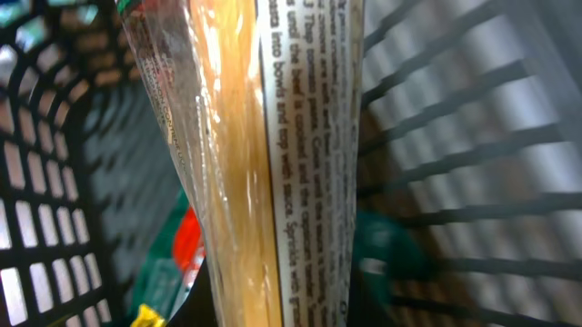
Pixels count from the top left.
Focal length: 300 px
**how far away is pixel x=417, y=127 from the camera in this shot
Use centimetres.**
22.5 cm

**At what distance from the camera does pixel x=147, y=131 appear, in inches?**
10.9 in

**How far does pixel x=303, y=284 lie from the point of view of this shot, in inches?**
2.4 in

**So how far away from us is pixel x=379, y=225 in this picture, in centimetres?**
24.5 cm

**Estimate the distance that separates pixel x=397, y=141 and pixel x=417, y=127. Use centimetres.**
2.2 cm

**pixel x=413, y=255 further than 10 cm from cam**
yes

